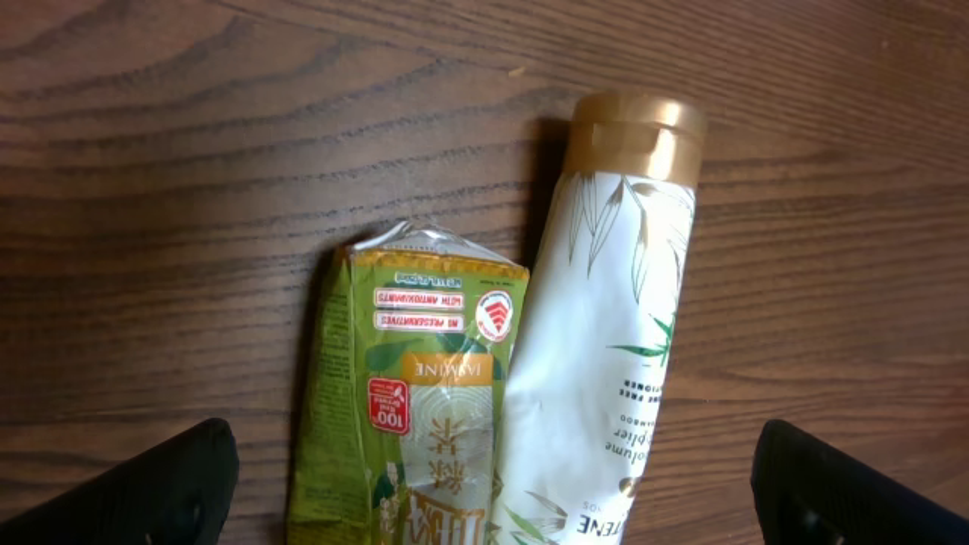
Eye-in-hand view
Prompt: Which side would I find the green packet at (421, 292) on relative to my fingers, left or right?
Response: left

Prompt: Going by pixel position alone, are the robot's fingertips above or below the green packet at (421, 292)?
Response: below

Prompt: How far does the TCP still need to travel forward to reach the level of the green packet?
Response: 4.5 centimeters

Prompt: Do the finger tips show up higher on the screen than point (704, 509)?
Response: yes

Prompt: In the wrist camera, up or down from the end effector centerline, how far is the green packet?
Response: up: 1.0 centimeters

